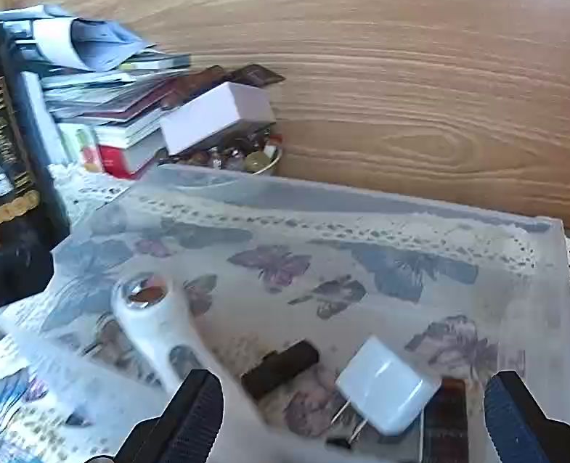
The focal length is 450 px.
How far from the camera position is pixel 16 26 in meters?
0.296

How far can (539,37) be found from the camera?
27.7cm

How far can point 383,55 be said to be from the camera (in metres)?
0.338

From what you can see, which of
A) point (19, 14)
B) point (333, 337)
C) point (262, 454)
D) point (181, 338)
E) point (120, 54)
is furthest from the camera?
point (120, 54)

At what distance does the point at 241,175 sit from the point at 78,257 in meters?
0.155

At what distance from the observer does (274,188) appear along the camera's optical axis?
286mm

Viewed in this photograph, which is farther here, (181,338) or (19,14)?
(19,14)

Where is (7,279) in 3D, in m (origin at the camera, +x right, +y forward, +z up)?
(-0.090, 0.123, -0.013)

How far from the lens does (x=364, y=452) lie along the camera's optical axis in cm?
18.7

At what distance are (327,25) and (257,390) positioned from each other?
283 millimetres

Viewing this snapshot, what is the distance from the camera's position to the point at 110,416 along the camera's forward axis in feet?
0.704

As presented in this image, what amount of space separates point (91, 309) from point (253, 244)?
129mm

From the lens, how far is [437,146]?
35.8cm

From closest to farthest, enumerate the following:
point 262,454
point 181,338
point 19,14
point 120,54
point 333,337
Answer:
point 262,454 → point 181,338 → point 333,337 → point 19,14 → point 120,54

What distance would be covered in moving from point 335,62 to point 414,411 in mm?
287

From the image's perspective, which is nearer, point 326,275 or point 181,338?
point 181,338

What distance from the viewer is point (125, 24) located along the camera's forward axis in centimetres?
41.1

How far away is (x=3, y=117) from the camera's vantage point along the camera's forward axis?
0.294 meters

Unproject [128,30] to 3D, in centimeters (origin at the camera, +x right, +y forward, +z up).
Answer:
(-15.2, 37.6, 19.0)

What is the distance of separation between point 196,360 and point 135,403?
4.6cm

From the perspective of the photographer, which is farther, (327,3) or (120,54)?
(120,54)

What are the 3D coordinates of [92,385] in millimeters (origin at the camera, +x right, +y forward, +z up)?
(-115, 234, -86)
